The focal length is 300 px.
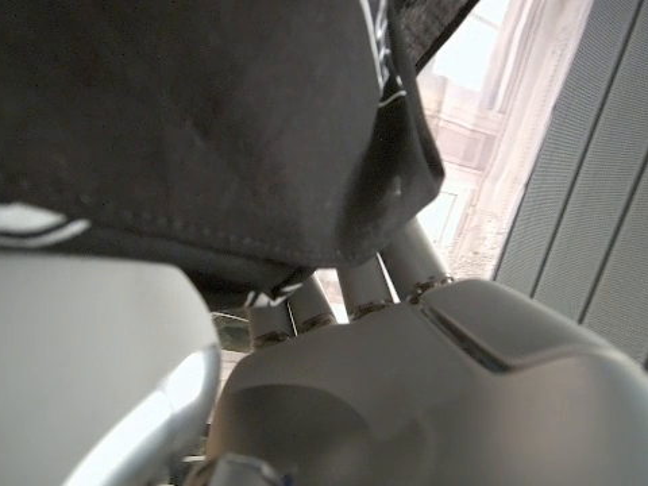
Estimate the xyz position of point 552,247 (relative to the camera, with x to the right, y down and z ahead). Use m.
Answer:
(0.904, 0.020, 1.368)

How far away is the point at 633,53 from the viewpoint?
127.9 cm

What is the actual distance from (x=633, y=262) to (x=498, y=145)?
0.931 meters

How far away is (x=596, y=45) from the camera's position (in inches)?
51.34

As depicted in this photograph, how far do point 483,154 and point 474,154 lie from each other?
0.066 ft

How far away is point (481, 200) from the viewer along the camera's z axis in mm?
642

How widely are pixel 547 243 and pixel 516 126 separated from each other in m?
0.972

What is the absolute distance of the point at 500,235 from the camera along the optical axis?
68.9 centimetres

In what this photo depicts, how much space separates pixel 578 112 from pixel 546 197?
30.1cm

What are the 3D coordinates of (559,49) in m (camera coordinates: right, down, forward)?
(0.401, -0.309, 0.599)

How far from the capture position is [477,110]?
0.576 metres

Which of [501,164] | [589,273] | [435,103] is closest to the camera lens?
[435,103]

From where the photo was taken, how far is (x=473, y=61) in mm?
543

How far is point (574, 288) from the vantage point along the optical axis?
4.207 feet

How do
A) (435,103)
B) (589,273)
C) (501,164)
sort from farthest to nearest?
(589,273) > (501,164) > (435,103)

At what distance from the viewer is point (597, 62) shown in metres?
1.307

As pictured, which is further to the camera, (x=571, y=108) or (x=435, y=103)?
(x=571, y=108)

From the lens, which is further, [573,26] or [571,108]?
[571,108]

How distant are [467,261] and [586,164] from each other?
101.3 centimetres

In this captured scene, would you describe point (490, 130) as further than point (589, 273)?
No

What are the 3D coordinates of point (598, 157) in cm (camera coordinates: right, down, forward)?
(102.0, -29.6, 131.8)

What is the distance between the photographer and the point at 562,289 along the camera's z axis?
130.8cm

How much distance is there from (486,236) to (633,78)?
1100 mm
